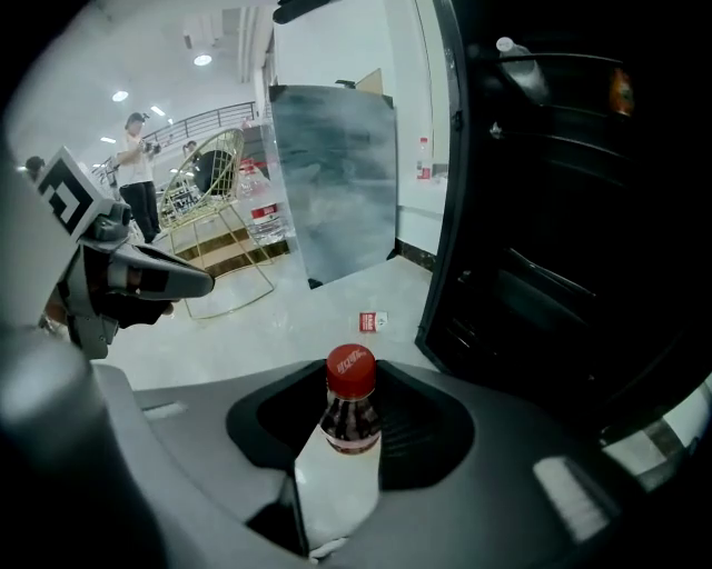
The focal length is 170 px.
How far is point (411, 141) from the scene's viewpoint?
2.042 feet

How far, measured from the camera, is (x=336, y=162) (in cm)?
55.8

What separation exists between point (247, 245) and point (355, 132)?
3.423 ft

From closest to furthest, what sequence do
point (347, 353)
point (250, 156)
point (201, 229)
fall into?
point (347, 353), point (201, 229), point (250, 156)

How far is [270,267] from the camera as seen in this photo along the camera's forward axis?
1.010 meters

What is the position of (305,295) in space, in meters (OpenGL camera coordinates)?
(-0.222, -0.089, -0.750)

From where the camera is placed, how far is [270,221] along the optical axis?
1010 millimetres

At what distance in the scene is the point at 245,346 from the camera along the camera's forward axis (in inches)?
20.79

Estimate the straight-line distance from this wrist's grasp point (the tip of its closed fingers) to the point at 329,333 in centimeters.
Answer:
48.3

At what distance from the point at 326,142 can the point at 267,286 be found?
726 mm

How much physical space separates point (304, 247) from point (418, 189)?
0.566 meters

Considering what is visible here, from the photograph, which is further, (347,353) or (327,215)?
(327,215)

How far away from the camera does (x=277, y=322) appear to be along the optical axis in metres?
0.617

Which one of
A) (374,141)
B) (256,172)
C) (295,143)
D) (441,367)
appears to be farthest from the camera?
(256,172)

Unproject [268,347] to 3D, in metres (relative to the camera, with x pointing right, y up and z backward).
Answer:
(-0.297, -0.250, -0.524)

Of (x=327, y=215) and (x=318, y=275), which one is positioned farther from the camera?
(x=318, y=275)

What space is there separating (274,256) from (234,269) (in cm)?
29.9

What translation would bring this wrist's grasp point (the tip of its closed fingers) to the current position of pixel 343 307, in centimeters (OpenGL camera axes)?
(-3.5, -7.3, -55.7)

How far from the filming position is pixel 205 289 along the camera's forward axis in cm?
15.1

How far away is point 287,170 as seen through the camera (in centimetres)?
49.3

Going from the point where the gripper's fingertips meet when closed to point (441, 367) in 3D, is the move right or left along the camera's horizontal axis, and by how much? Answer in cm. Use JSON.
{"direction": "right", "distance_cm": 23.9}

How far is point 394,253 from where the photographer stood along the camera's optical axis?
94.6cm

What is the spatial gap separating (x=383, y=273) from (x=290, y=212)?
0.508 m

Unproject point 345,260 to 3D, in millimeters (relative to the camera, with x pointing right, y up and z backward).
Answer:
(-39, 73, -795)

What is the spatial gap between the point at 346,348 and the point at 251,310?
2.463 ft

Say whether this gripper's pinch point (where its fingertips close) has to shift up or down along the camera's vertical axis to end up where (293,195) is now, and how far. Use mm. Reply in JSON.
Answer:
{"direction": "up", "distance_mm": 341}

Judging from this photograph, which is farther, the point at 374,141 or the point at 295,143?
the point at 374,141
